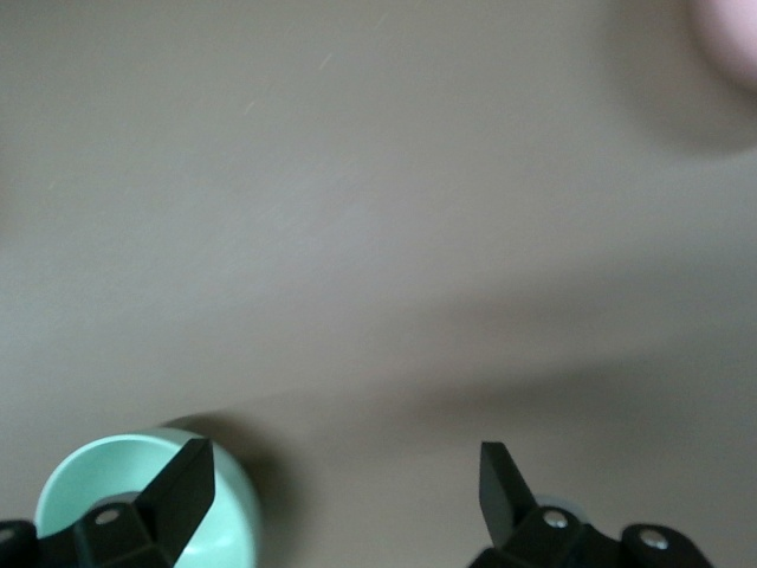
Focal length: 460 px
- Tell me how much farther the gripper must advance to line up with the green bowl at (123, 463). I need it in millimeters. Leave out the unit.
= 123
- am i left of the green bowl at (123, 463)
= No.
